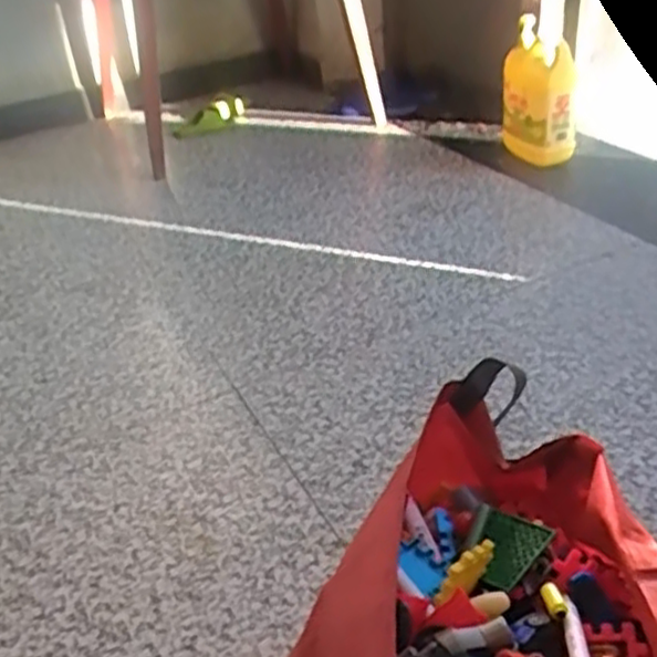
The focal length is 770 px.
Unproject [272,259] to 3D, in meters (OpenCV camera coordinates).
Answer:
(-0.106, -0.131, 1.467)

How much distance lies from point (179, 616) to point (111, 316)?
65.7 centimetres

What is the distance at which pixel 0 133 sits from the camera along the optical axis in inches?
93.11

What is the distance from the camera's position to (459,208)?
156.2 centimetres

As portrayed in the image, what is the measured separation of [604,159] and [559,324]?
2.391 feet

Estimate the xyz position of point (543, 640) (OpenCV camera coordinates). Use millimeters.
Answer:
(145, 210, 523)

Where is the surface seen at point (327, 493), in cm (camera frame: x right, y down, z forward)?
(-0.1, 20.2, 94.7)

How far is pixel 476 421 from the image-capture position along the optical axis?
2.281ft

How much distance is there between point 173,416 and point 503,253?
679mm

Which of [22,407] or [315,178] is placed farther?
[315,178]

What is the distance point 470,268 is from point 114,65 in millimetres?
1199

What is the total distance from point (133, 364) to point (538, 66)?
3.411 ft

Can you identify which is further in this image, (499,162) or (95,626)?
(499,162)

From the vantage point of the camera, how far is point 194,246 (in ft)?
5.11

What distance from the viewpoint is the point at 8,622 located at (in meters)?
0.84

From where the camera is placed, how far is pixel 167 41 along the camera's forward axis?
1.88 meters

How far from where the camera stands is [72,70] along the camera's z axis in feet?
6.80

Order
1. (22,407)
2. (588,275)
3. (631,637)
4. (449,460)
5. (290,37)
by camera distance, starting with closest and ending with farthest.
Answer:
(631,637) → (449,460) → (22,407) → (588,275) → (290,37)

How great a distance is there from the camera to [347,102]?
2089 mm

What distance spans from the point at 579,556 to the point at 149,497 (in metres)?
0.57

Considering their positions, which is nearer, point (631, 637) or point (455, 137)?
point (631, 637)

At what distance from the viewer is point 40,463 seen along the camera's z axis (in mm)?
1048

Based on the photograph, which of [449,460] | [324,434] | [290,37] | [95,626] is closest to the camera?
[449,460]
